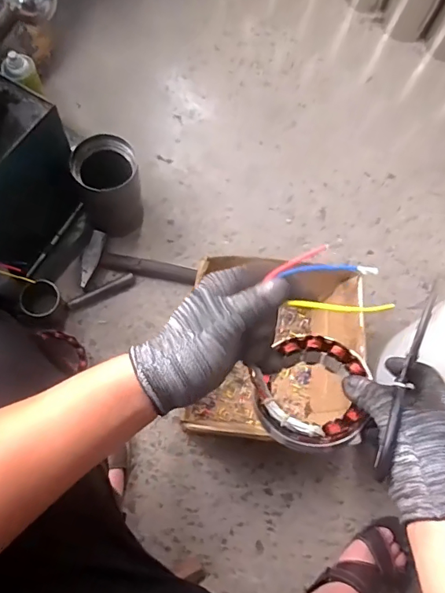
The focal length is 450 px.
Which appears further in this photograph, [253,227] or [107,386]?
[253,227]

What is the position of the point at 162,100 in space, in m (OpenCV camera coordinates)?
(-0.143, -0.447, 1.064)

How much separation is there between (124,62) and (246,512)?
3.390 feet

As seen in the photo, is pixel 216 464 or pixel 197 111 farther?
pixel 197 111

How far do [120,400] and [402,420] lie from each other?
0.780ft

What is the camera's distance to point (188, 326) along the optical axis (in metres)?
0.339

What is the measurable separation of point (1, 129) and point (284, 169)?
592mm

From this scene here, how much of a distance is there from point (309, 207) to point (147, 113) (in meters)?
0.425

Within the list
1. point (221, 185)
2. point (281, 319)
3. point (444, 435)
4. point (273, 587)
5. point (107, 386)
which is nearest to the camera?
point (107, 386)

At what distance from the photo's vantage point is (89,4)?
1.157 m

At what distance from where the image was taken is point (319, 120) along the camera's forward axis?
3.926ft

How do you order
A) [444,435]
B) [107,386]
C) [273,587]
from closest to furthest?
1. [107,386]
2. [444,435]
3. [273,587]

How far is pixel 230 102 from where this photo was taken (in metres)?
1.098

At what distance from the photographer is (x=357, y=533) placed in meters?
0.786

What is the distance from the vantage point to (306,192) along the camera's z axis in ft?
3.387

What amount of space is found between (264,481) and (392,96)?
108.9 cm

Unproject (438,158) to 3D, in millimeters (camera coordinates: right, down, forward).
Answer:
(507, -322, 1131)

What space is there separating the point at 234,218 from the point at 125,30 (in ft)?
1.882

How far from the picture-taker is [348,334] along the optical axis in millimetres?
788

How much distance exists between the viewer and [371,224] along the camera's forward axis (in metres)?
1.022

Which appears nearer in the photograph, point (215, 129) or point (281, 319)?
point (281, 319)

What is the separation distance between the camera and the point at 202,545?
0.760 metres

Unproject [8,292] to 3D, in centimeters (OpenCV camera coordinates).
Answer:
(-38.6, -0.6, 79.3)
